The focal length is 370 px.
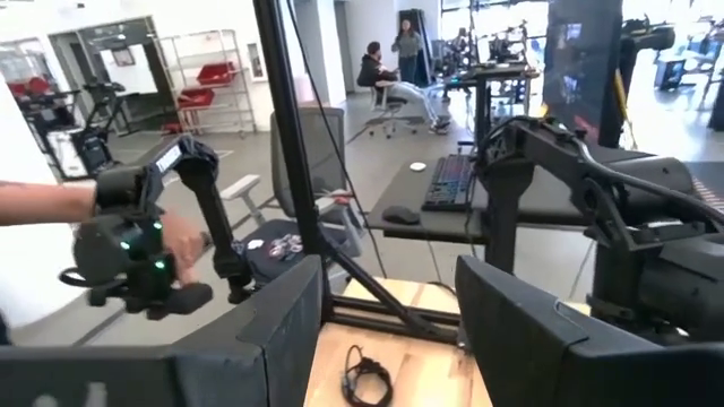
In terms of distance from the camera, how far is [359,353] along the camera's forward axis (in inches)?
29.68

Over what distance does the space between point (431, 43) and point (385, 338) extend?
5018 mm

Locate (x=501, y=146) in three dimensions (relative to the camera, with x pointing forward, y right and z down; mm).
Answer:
(506, 199, -82)

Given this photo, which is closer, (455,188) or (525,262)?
(455,188)

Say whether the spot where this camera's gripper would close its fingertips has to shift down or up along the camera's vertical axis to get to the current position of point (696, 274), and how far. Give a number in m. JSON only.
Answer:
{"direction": "down", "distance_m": 0.030}

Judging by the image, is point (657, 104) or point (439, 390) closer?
point (439, 390)

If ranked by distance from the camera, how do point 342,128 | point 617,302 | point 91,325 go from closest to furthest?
point 617,302, point 342,128, point 91,325

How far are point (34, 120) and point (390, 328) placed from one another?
498.4 cm

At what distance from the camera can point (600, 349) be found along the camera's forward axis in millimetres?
57

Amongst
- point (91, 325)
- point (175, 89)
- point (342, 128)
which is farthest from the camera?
point (175, 89)

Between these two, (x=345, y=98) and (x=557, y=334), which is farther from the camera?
(x=345, y=98)

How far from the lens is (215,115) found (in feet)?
18.740

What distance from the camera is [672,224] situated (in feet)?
0.950

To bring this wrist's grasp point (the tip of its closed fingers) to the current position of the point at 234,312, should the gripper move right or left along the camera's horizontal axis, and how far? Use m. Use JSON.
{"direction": "left", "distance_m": 0.033}

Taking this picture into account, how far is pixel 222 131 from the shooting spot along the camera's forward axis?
5.861 metres

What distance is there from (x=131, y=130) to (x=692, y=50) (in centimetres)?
806.5

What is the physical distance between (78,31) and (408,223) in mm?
6030

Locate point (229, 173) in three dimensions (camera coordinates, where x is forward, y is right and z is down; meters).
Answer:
(4.441, -1.580, -0.390)

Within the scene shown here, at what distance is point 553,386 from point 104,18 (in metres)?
6.698

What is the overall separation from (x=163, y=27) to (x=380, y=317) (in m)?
6.012

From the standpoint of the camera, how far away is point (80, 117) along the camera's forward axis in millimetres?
4378

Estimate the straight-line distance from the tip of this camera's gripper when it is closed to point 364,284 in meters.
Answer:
0.666

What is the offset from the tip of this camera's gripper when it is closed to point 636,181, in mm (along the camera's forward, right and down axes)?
(180, 212, -38)

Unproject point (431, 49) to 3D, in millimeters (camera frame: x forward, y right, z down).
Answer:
(5019, 1009, -2162)

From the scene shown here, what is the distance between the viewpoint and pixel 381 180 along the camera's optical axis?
356.1 cm

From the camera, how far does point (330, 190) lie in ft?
5.817

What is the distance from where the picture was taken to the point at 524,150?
0.463 m
